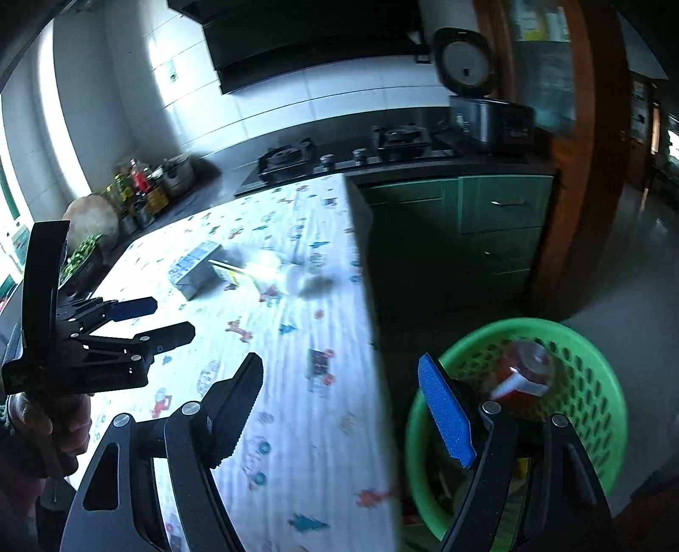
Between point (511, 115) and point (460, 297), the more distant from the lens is point (460, 297).
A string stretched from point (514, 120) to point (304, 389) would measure 904 millimeters.
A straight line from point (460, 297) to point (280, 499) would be 1029 millimeters long.
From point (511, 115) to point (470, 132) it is 164 millimeters.
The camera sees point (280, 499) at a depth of 163 millimeters.
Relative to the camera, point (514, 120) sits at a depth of 546 millimeters.
